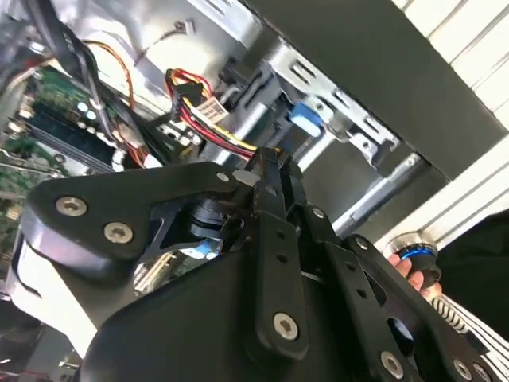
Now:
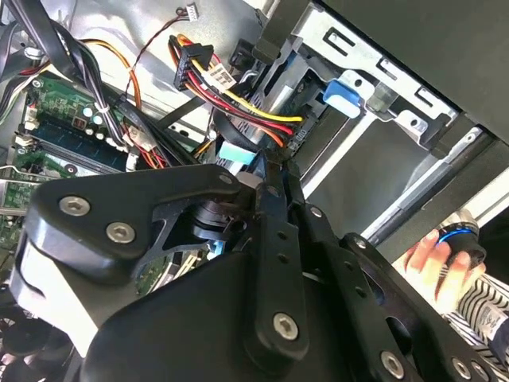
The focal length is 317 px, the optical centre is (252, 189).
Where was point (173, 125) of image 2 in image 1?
[162, 127]
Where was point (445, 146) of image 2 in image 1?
[389, 167]
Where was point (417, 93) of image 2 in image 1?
[366, 120]
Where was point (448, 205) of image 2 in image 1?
[391, 219]
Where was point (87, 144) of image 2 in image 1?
[78, 136]
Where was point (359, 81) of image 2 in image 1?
[321, 106]
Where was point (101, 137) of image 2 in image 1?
[92, 131]
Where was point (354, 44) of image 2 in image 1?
[315, 76]
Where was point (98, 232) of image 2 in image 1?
on the gripper
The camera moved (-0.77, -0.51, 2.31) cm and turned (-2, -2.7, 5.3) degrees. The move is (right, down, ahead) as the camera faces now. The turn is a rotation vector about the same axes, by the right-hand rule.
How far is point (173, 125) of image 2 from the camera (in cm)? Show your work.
Match in image 1: (162, 127)
Lens distortion: small
With the camera's turn undone = (162, 127) rotated by (2, 2.7, -5.3) degrees = (172, 124)
Parallax in x = 172 - 173 = -1 px, too small to triangulate
Depth ≈ 30.4 cm
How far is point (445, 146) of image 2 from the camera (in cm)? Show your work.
Match in image 1: (389, 167)
Lens distortion: small
With the camera's turn undone = (389, 167) rotated by (2, 2.7, -5.3) degrees = (404, 142)
Parallax in x = 404 - 445 = -41 px
Pixels from centre = 404 - 252 = 152 px
Depth = (focal length · move right - pixels from centre · move ahead) / parallax = (317 · (-0.77) - 152 · 2.31) / (-41) = (-244.09 - 351.12) / (-41) = -595.21 / (-41) = 14.5 cm
